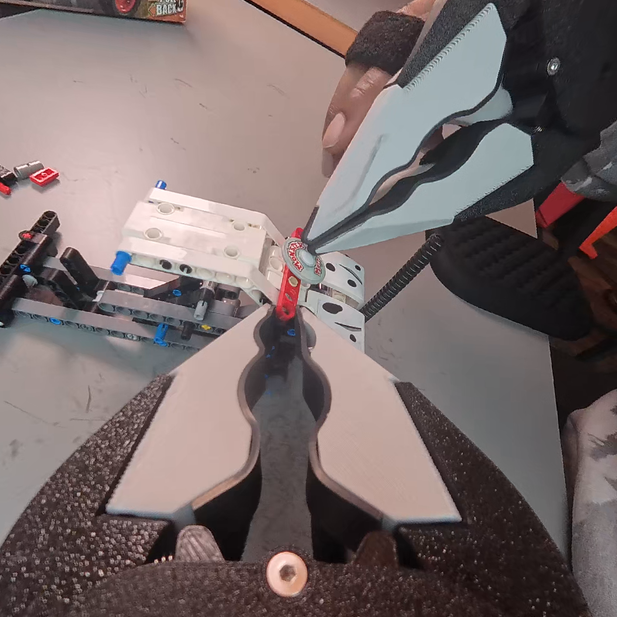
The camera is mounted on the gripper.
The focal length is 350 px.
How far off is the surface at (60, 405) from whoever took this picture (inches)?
About 6.4 inches.
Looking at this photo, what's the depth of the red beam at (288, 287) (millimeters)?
About 151 millimeters.
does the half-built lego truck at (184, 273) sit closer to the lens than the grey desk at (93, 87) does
Yes.
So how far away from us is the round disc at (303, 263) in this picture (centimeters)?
About 15.8 centimeters.
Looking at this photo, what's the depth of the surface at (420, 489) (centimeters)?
About 6.6 centimeters.
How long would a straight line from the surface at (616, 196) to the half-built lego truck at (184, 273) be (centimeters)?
About 35.7 centimeters.
